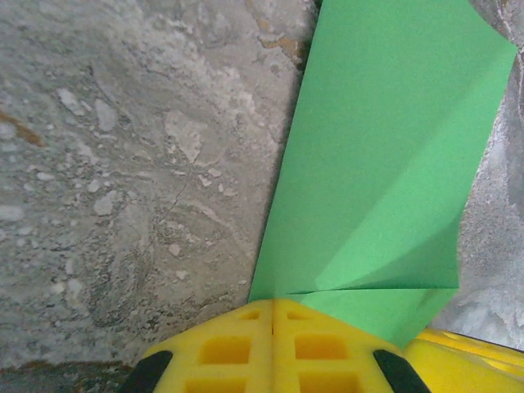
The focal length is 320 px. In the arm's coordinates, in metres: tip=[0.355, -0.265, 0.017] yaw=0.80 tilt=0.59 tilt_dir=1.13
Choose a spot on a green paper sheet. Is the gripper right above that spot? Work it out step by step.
Green paper sheet: at (404, 81)
Where the gripper would land: (268, 316)
Gap right in the image ≈ 0.046 m
Gap up in the image ≈ 0.066 m
Image right, in the arm's axes = (cos(yaw), sin(yaw)) = (cos(0.80), sin(0.80)) = (0.697, 0.717)
Image up, in the arm's axes = (-sin(yaw), cos(yaw)) = (-0.717, 0.697)
Move = gap right × image right + gap up × image up = 0.046 × (0.697, 0.717) + 0.066 × (-0.717, 0.697) = (-0.015, 0.079) m
Goal = tip + move = (0.355, -0.265) + (-0.015, 0.079) = (0.340, -0.186) m
Distance to move = √((-0.015)² + 0.079²) = 0.080 m
Lined up (within 0.02 m)? 0.080 ≥ 0.02, so no
